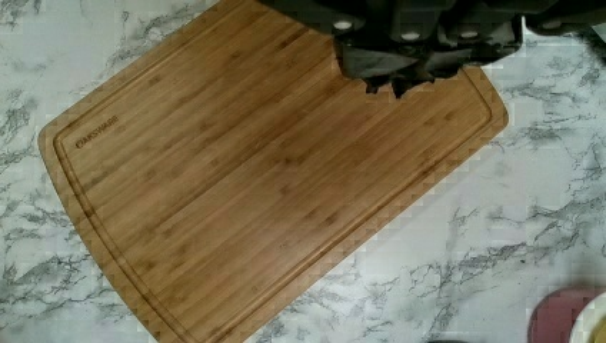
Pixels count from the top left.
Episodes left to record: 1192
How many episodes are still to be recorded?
1192 episodes
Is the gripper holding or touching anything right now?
Nothing visible in its grip
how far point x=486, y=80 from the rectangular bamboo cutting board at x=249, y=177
~261 mm.
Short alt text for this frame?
Black gripper above a wooden cutting board on a marbled surface
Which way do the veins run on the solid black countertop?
It's not black, it's white with grey marbling
